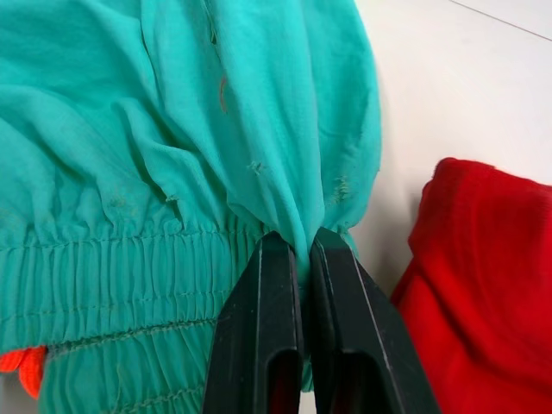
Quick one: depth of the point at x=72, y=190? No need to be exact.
0.10 m
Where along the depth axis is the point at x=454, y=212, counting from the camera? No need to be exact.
0.11 m
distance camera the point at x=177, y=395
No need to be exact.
0.09 m
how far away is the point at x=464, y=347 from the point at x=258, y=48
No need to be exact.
0.11 m
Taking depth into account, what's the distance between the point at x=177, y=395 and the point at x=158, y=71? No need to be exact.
0.10 m
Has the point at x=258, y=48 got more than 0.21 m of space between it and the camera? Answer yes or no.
No
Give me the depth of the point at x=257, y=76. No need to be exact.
0.09 m
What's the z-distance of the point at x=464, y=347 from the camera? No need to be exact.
0.10 m
